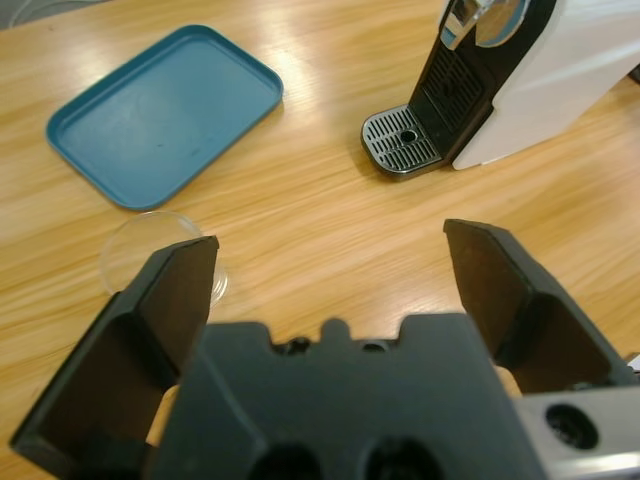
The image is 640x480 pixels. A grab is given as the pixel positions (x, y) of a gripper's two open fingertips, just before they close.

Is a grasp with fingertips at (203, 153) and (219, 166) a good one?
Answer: Yes

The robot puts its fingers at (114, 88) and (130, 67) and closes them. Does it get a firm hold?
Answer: No

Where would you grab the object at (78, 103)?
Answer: [[213, 143], [232, 158]]

